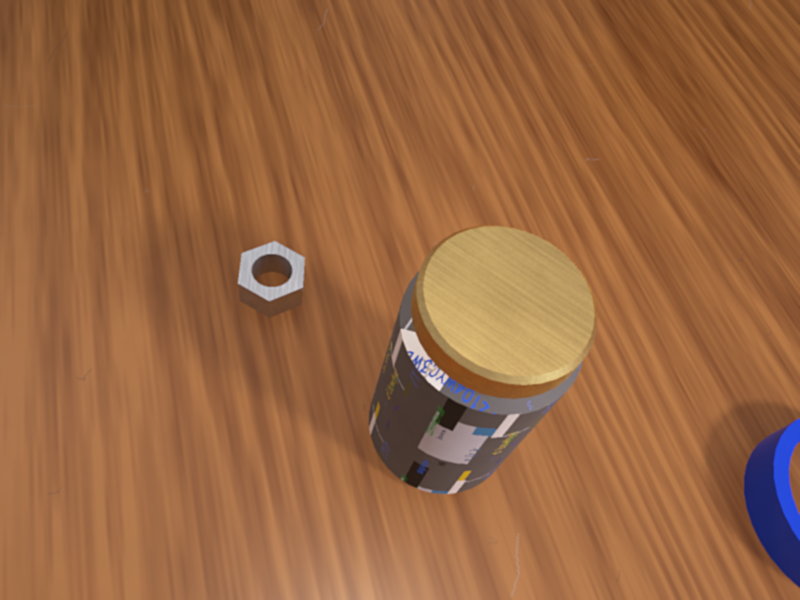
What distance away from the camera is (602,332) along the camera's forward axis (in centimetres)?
36.8

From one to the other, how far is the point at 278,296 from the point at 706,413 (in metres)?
0.233

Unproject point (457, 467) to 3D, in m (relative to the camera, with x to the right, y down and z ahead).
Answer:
(0.023, 0.068, 0.267)

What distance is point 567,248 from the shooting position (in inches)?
15.60

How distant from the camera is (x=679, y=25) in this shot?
54.2 cm

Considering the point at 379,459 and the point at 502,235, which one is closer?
the point at 502,235

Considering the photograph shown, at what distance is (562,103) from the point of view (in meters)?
0.466

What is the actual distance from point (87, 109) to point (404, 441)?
286 millimetres

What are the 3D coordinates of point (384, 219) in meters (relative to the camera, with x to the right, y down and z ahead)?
(-0.009, -0.047, 0.386)

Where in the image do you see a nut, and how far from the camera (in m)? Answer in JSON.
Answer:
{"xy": [271, 263], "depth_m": 0.348}

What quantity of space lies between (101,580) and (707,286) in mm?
355

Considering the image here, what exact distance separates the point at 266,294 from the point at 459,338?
0.147 m

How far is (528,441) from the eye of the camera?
326mm

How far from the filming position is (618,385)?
0.351m

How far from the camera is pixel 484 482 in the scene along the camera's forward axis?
31.2 cm

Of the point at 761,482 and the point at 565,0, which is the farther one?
the point at 565,0

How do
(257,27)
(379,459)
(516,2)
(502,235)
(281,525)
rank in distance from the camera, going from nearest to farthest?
1. (502,235)
2. (281,525)
3. (379,459)
4. (257,27)
5. (516,2)

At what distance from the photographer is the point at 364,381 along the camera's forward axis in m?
0.329
